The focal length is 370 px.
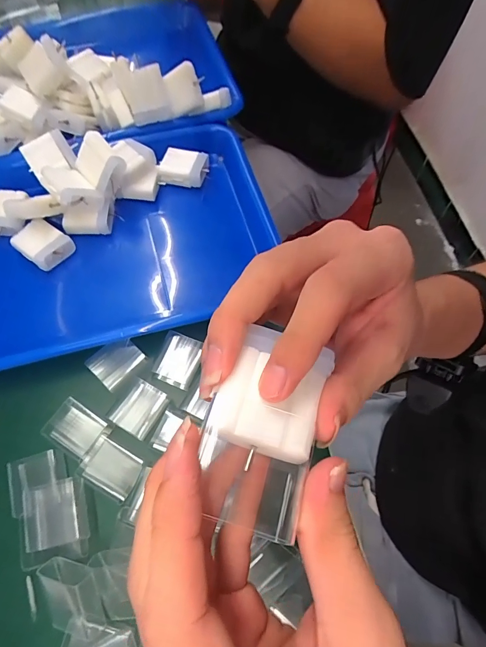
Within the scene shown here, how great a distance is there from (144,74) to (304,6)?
8.41 inches

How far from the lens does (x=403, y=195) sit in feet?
4.521

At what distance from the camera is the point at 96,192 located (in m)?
0.390

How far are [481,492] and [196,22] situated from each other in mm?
657

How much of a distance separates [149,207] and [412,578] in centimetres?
50.3

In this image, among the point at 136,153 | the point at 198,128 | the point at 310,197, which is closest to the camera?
the point at 136,153

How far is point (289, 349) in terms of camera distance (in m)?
0.135

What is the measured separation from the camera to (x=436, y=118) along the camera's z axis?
118.3cm

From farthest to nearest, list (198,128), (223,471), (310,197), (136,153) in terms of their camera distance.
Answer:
1. (310,197)
2. (198,128)
3. (136,153)
4. (223,471)

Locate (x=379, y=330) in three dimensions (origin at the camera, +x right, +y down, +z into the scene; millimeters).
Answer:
(61, 5, 172)

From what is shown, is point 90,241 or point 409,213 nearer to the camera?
point 90,241

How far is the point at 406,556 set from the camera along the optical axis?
1.279 ft

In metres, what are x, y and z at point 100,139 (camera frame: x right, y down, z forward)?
(-0.145, -0.178, 0.392)

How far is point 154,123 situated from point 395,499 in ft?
1.698

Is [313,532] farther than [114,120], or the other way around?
[114,120]

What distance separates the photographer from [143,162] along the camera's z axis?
425 mm

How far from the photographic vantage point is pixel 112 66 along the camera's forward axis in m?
0.446

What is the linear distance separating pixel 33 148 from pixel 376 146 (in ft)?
2.032

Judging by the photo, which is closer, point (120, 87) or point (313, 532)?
point (313, 532)

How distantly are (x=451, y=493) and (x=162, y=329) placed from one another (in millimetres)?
320

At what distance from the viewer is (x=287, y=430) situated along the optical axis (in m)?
0.135

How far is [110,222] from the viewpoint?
0.409 metres

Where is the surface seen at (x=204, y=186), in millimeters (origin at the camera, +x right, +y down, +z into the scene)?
(-47, -151, 449)
